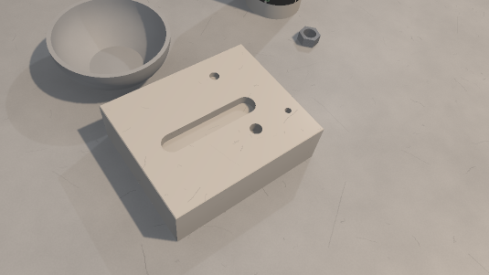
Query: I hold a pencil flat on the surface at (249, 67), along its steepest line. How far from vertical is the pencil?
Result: 90 degrees.
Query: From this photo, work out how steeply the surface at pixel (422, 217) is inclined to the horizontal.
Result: 0 degrees.
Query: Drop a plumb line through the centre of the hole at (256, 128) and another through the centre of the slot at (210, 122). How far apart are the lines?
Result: 28mm.
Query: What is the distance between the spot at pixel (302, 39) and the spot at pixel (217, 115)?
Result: 124mm.
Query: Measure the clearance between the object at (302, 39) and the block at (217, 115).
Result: 67mm.
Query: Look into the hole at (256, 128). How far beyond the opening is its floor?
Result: 8mm.
